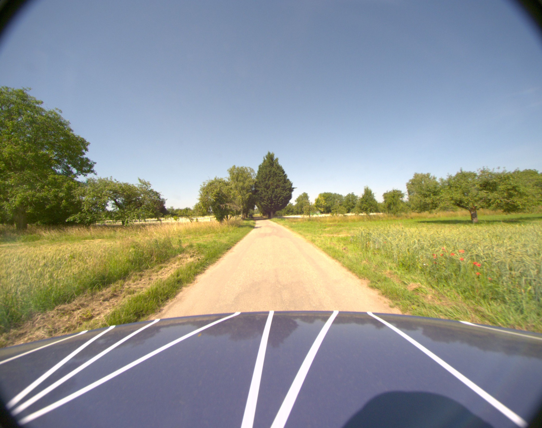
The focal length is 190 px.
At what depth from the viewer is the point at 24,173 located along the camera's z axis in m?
20.0

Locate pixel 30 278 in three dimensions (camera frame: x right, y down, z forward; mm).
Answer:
(-5326, 1383, 4192)

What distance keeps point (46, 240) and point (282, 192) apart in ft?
133

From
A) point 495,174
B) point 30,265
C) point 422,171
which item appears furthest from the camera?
point 422,171

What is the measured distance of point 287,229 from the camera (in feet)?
62.0

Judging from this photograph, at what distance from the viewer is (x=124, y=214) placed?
58.3ft

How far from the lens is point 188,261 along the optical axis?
6.20 meters

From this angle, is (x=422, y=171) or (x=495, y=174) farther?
(x=422, y=171)

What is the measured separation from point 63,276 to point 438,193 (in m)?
26.6

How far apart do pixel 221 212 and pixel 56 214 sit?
70.9 ft

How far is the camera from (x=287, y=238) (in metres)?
12.1

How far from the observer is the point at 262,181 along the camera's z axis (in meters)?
49.6

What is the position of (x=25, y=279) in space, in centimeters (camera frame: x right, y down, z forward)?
(-550, 142, 425)

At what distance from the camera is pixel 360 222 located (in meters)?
26.4

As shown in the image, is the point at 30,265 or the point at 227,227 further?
the point at 227,227

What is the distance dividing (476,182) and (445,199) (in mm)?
3712

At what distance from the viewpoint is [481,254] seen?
3.46m

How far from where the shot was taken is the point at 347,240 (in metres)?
9.42

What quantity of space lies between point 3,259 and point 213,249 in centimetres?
637

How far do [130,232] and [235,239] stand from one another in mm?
14580

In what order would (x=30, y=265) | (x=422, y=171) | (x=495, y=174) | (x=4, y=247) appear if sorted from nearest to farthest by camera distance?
1. (x=30, y=265)
2. (x=4, y=247)
3. (x=495, y=174)
4. (x=422, y=171)

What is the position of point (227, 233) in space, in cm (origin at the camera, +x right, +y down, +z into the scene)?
(-393, 157, 1676)

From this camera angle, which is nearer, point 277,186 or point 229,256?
point 229,256
